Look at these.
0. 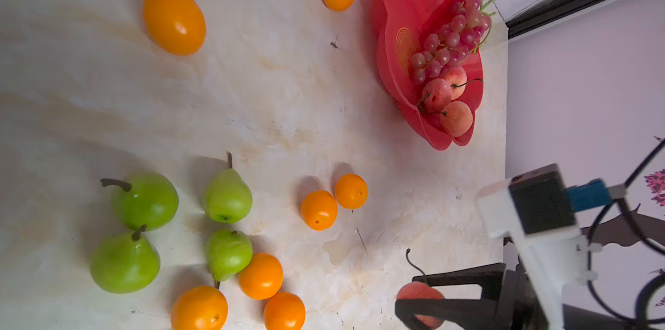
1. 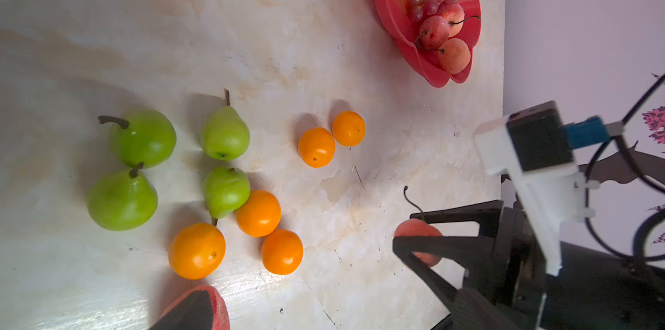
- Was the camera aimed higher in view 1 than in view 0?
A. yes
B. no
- B
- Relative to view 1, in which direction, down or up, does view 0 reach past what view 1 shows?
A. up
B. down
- A
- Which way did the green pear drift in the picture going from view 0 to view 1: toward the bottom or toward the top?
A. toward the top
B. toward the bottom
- A
